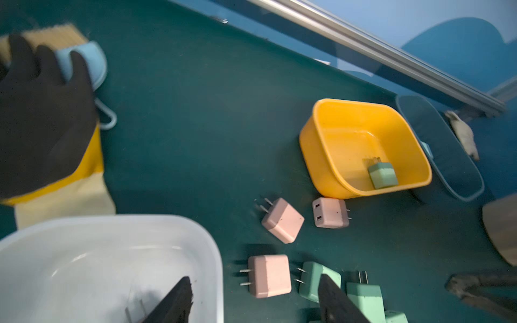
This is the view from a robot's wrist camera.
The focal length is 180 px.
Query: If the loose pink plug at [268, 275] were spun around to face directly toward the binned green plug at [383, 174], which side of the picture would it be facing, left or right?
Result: Right
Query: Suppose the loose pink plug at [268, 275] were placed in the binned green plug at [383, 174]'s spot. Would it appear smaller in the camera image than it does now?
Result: Yes
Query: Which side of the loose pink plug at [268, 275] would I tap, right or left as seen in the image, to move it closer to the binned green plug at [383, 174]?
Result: Left
